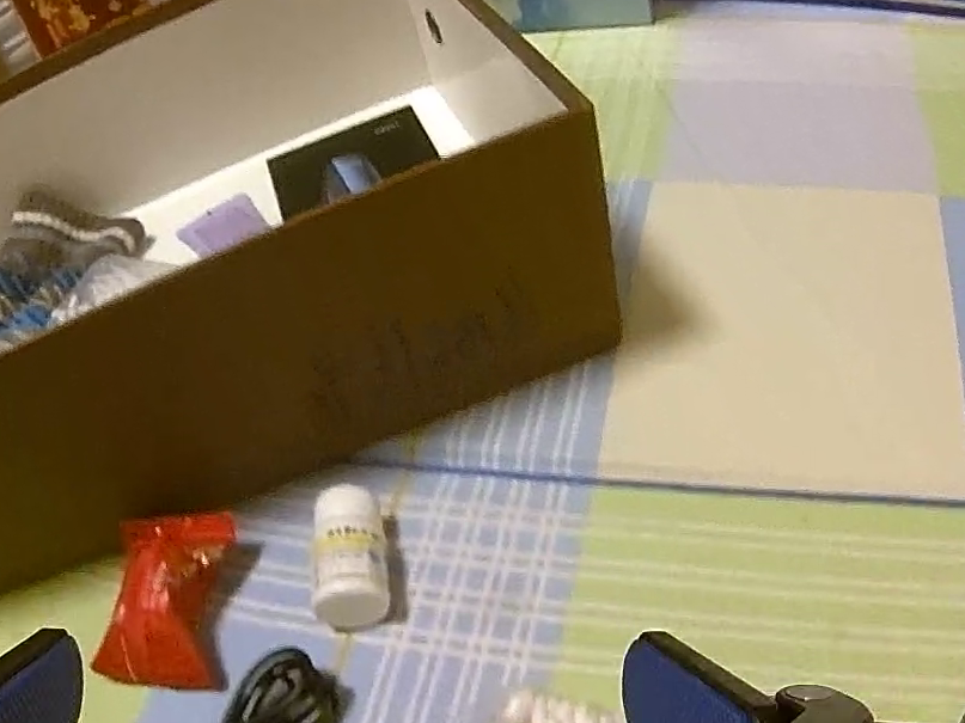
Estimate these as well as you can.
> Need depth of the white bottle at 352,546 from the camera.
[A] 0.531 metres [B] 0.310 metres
B
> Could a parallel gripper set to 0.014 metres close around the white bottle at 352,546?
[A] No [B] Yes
A
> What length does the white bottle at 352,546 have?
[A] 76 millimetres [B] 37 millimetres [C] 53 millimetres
C
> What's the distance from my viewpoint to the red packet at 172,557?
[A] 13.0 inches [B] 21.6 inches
A
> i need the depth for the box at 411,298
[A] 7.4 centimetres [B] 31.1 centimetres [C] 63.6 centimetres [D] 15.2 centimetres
B
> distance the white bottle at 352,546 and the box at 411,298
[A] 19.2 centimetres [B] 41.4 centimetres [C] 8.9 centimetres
C
